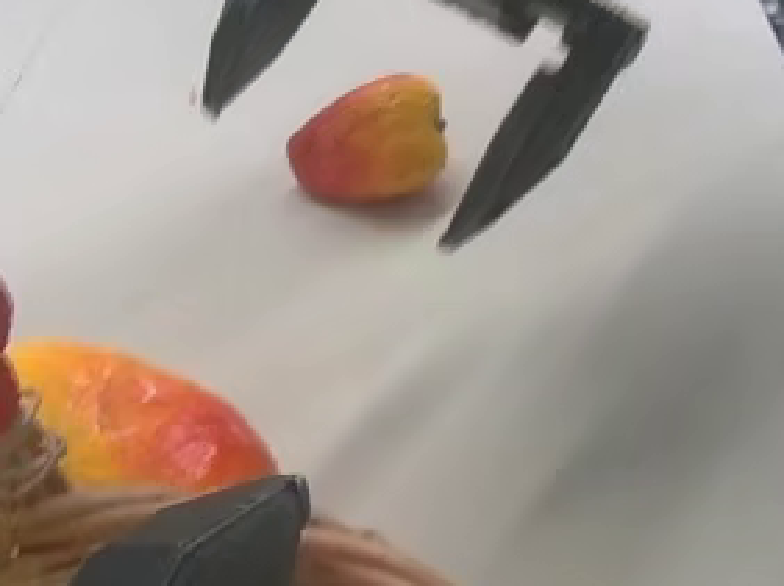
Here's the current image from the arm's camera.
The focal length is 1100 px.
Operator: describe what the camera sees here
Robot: A red-and-yellow fruit sits on a pale surface between two dark pointed gripper fingers. At the lower left, a larger yellow-orange-red fruit and something red are next to a brown, woven-looking object, probably a basket. Another dark pointed piece pokes in at the bottom edge.
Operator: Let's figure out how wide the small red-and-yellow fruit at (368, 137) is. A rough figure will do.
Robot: 5 cm.
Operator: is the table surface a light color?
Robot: Yes, it's whitish.
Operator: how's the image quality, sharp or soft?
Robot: A bit soft and low-res, but readable.
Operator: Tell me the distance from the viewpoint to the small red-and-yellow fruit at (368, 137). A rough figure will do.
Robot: 46 cm.
